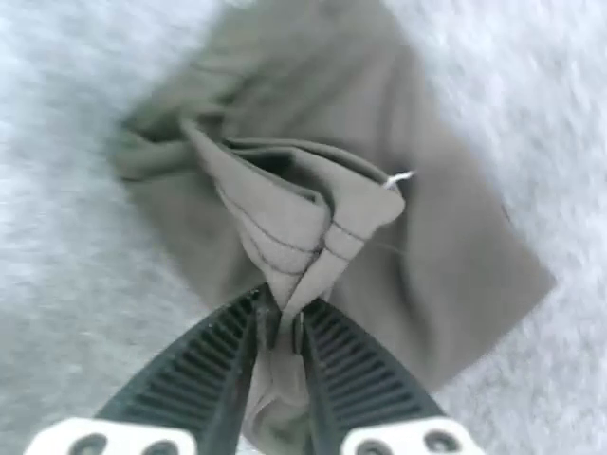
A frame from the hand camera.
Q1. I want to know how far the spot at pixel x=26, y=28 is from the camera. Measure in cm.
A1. 16.9 cm

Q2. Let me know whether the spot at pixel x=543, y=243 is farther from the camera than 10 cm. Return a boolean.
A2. True

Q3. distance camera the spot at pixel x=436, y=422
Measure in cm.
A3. 7.6 cm

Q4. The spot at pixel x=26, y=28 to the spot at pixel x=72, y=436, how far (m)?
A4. 0.165 m

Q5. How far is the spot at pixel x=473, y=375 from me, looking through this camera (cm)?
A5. 23.2 cm

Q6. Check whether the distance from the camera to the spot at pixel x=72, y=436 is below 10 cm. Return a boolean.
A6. True

